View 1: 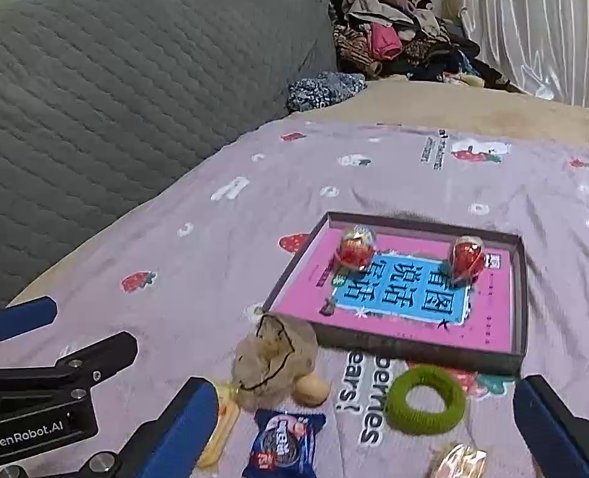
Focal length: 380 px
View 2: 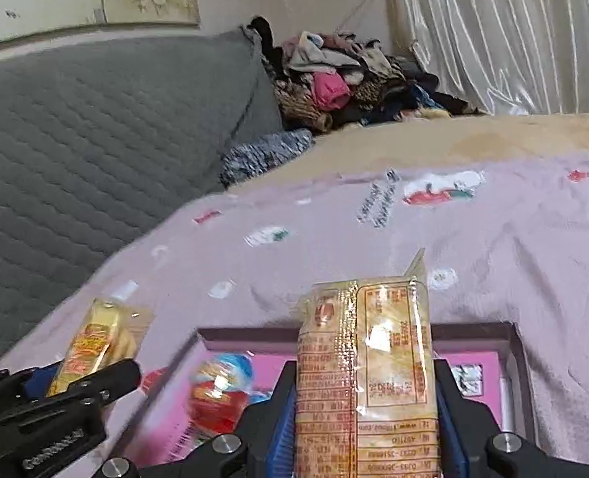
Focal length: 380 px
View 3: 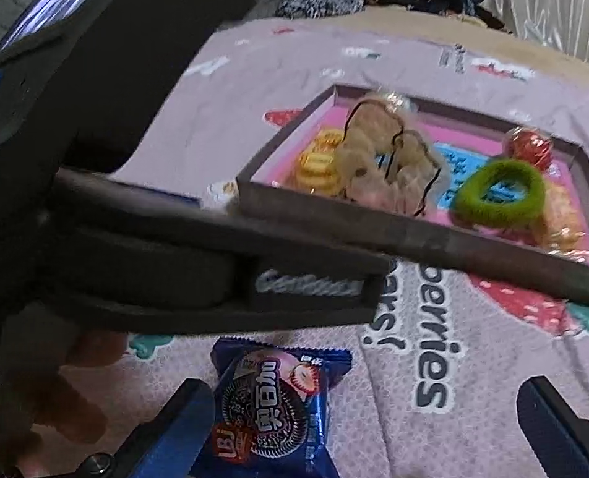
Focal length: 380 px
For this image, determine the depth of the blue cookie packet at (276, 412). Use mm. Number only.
149

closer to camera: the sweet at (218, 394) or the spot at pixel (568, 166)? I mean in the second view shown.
sweet at (218, 394)

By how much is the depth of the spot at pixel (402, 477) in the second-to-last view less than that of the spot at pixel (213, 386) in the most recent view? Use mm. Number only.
103

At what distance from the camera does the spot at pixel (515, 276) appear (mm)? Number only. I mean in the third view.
228

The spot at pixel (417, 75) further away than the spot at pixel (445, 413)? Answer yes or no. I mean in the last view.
Yes

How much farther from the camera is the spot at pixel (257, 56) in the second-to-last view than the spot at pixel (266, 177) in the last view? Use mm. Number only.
1285

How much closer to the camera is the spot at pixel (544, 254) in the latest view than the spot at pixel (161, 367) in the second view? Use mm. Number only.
176

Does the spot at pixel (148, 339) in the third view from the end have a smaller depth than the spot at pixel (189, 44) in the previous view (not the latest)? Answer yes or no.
Yes

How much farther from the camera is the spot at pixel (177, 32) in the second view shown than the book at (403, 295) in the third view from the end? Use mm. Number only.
988

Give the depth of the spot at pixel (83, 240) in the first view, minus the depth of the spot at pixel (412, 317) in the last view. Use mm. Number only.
519

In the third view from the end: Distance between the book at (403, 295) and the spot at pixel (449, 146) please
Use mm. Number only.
534

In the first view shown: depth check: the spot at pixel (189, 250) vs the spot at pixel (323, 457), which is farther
spot at pixel (189, 250)

